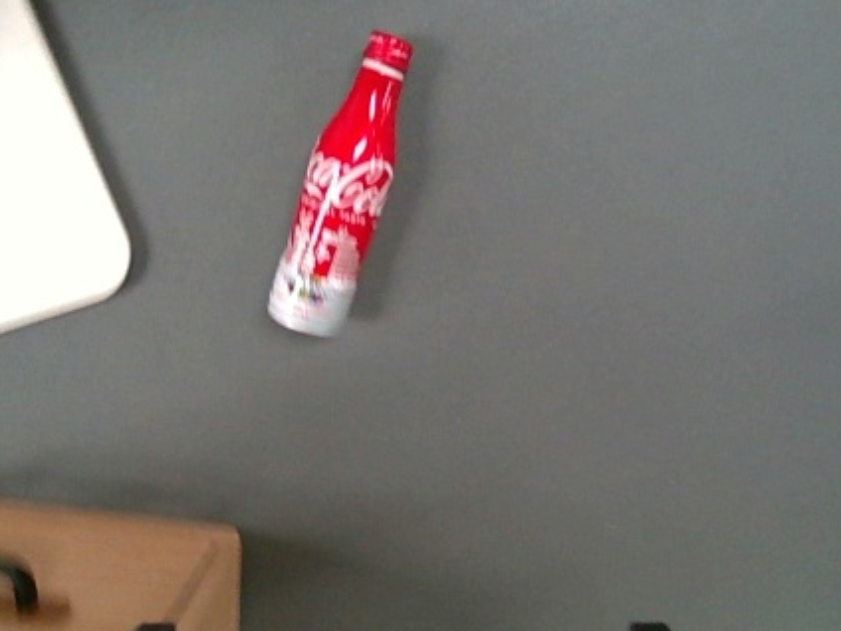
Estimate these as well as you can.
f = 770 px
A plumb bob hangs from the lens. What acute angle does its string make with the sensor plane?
77 degrees
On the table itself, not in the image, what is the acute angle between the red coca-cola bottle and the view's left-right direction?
71 degrees
